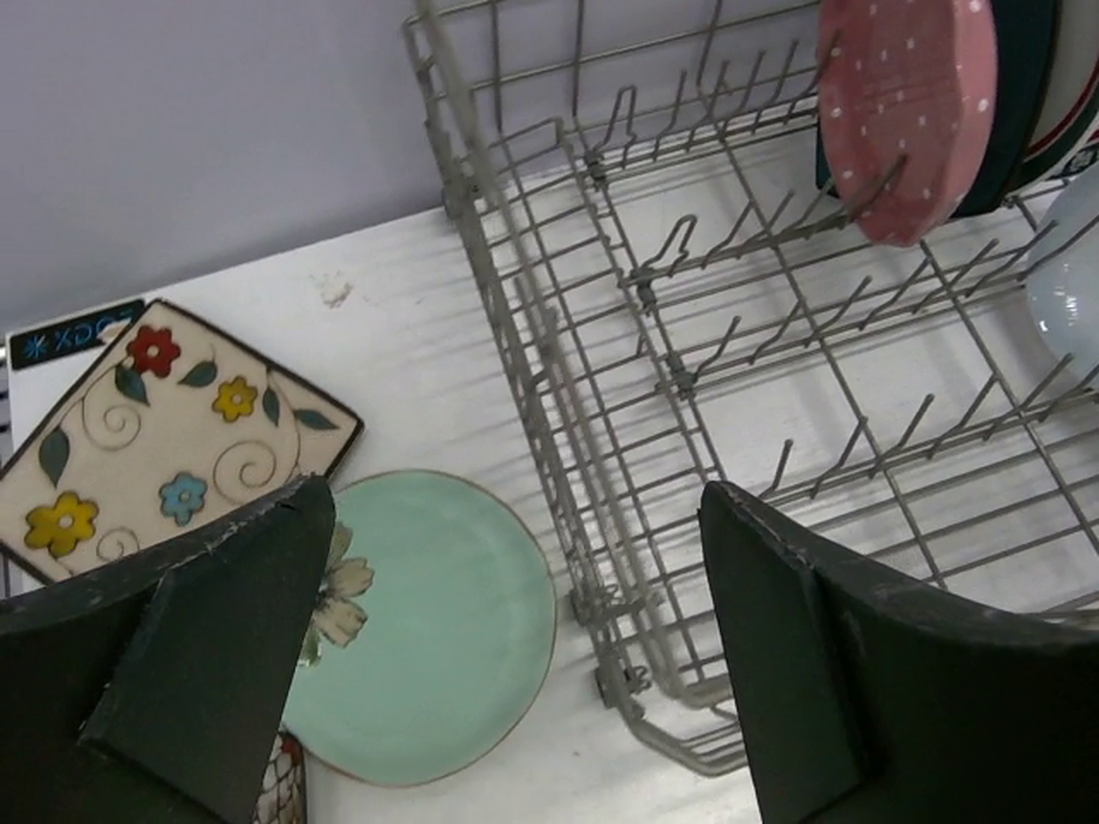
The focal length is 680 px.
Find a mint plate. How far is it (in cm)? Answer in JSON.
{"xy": [438, 636], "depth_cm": 45.2}
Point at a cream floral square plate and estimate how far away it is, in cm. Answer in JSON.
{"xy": [163, 430], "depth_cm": 50.3}
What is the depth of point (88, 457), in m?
0.495
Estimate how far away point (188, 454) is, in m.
0.496
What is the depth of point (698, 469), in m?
0.487
